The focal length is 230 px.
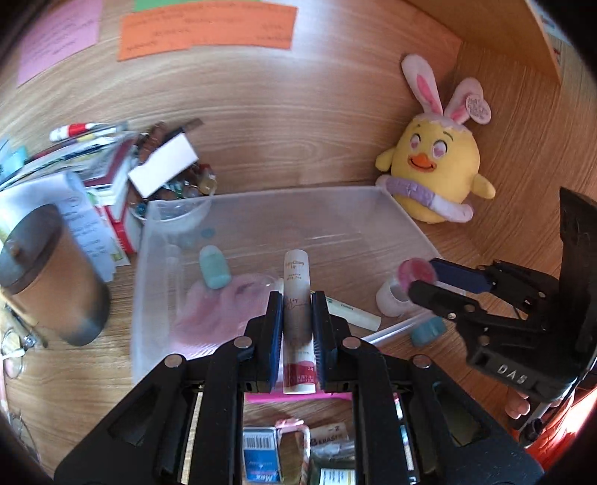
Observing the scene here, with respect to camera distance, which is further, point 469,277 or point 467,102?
point 467,102

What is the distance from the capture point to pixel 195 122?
25.0 centimetres

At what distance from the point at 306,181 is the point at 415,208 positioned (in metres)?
0.195

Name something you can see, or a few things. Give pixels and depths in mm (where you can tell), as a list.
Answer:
- slim white lip-balm tube (297, 298): 117 mm
- brown lidded mug (49, 272)
- clear plastic bin (377, 209)
- white tape roll (388, 298): 209 mm
- pale green cap (215, 268)

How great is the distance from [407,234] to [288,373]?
0.659 feet

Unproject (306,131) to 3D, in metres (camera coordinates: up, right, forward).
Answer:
(0.174, 0.014, 0.333)

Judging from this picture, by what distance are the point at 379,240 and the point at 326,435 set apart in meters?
0.239

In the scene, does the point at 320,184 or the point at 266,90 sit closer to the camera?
the point at 266,90

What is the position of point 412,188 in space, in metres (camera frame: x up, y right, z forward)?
(0.078, 0.167, 0.297)

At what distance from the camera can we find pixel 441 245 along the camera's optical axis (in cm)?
33.2

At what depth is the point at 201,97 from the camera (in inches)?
9.48

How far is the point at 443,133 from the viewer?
26.7 centimetres

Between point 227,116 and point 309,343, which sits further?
point 227,116

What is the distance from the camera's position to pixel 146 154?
18.0 cm

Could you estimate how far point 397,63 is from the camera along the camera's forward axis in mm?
269

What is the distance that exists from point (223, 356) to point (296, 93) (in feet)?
1.096

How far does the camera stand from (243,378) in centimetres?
6.4

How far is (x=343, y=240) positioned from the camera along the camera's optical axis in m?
0.301
